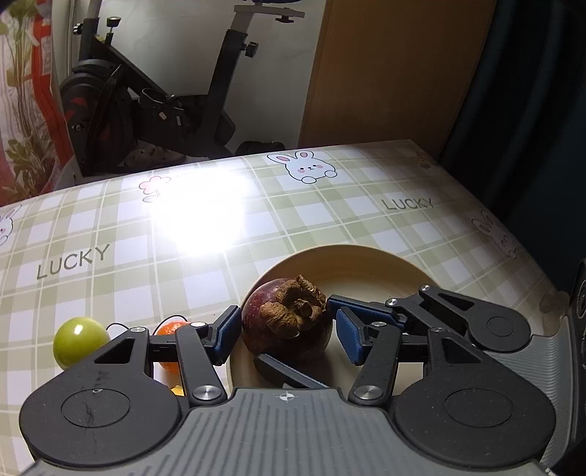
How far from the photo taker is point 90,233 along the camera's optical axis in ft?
0.76

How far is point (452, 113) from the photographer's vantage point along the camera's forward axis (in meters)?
0.44

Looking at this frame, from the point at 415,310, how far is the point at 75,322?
216 mm

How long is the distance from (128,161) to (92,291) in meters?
1.03

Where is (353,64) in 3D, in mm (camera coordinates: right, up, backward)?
(118, 328, -406)

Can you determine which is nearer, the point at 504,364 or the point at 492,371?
the point at 492,371

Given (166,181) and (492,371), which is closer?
(492,371)

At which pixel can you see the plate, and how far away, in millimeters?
(366, 264), 232 millimeters

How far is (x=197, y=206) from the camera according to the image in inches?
10.97

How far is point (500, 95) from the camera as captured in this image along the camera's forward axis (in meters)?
0.34

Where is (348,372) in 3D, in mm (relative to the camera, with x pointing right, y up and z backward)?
(43, -92, -180)

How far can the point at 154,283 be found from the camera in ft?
0.69

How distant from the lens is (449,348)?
78 millimetres

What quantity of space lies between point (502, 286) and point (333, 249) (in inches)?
9.25

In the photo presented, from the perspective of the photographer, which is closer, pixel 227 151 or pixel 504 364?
pixel 504 364

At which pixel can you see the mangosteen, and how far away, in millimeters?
(289, 342), 134 millimeters

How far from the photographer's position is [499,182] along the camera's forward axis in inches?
15.63

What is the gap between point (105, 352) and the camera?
0.07 meters

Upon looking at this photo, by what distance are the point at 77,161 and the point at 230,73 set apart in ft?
2.39
